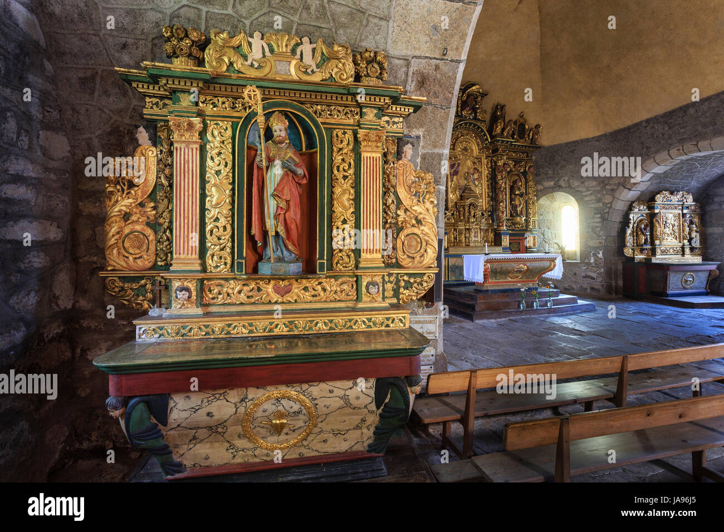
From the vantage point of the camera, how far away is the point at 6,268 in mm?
2283

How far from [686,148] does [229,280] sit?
10.1 metres

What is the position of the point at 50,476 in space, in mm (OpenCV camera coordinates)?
(-2415, 1637, 2559)

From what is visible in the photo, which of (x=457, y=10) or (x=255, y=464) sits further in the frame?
(x=457, y=10)

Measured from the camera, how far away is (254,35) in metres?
2.55

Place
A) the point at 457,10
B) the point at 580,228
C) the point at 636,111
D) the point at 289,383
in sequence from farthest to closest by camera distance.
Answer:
the point at 580,228 > the point at 636,111 > the point at 457,10 > the point at 289,383

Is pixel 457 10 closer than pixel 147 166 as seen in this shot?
No

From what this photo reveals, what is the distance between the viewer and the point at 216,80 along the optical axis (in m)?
2.43

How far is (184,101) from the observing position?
7.82ft

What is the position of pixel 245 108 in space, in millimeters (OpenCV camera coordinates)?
(-892, -1213, 2531)

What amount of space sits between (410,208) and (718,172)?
11.0 metres

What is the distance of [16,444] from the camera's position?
7.47ft

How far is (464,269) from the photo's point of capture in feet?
28.5

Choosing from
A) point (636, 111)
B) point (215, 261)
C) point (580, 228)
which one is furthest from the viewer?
point (580, 228)

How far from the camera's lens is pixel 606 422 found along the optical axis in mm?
1787

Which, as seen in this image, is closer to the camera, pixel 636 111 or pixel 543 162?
pixel 636 111

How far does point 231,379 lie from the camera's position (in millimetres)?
2029

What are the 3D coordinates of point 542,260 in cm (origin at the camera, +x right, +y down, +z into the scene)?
(421, -12, 767)

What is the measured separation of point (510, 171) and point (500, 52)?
12.0ft

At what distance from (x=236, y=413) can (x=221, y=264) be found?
3.52 ft

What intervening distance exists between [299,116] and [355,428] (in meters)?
2.41

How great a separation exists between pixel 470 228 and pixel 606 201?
384 centimetres
